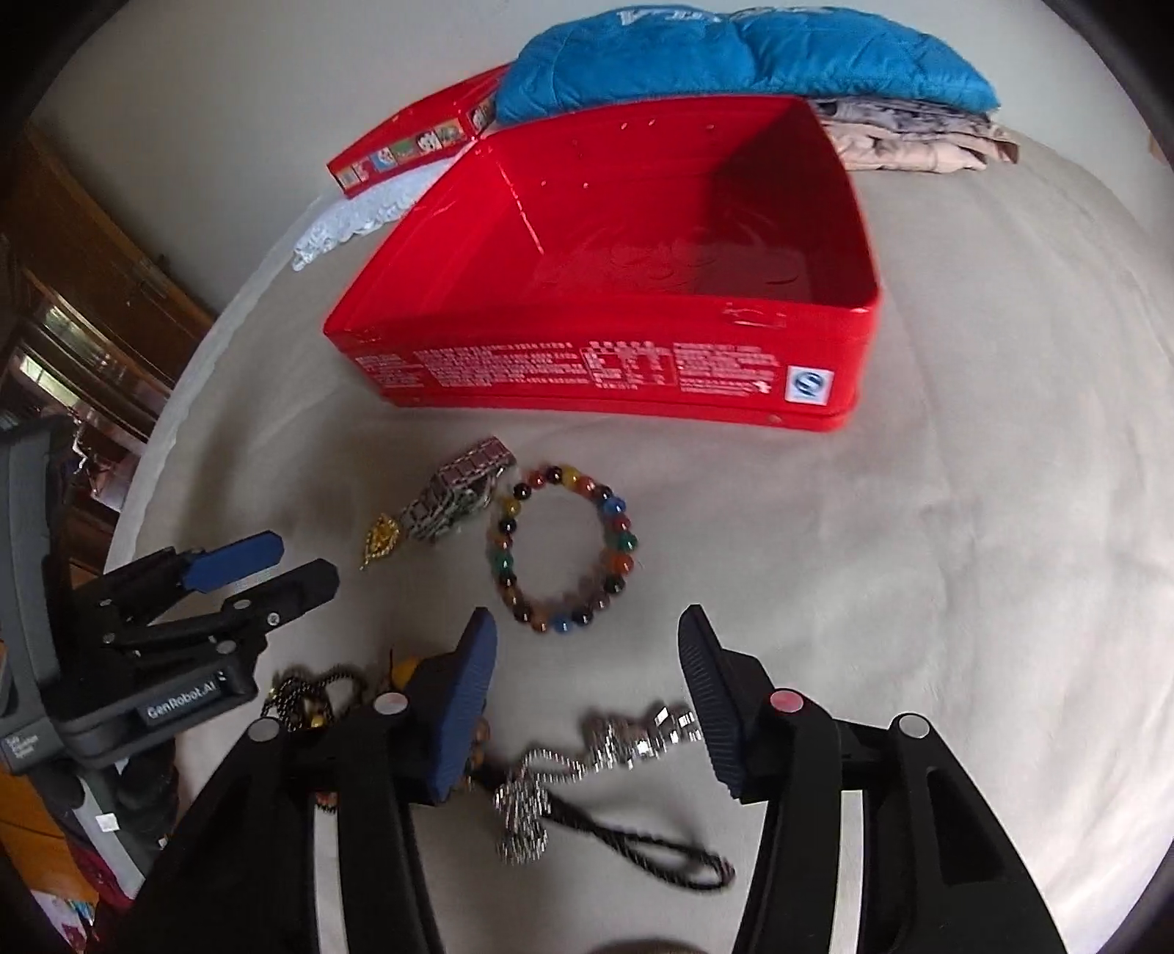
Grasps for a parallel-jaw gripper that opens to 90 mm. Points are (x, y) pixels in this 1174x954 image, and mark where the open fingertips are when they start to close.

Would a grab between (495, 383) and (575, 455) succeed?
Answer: No

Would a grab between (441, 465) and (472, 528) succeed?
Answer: Yes

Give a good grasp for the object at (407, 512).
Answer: [[434, 464], [470, 538]]

